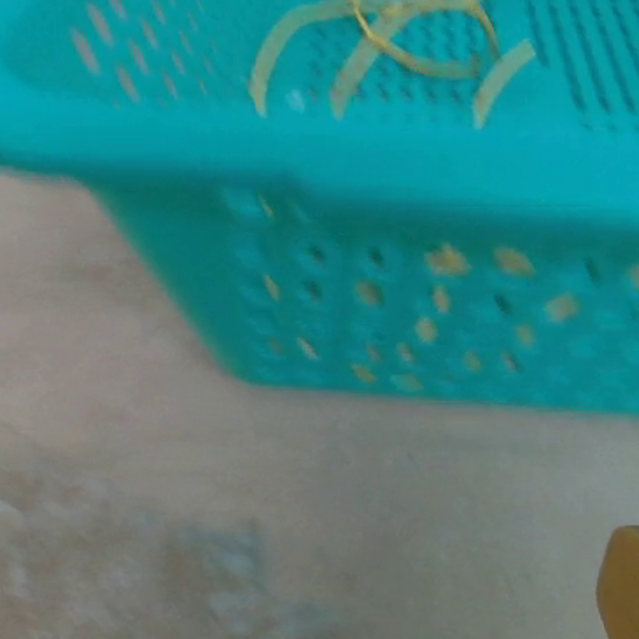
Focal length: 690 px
Only counting the approach direction, the teal basket at (564,230) is forward of the fingertip plane by 0.5 cm.
Relative to the gripper, the teal basket at (564,230) is on the right.
